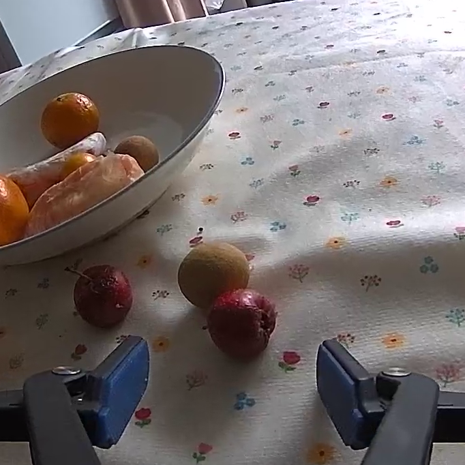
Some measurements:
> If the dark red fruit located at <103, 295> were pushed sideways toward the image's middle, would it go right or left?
right
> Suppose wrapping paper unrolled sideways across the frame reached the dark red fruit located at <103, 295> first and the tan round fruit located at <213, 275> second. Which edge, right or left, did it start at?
left
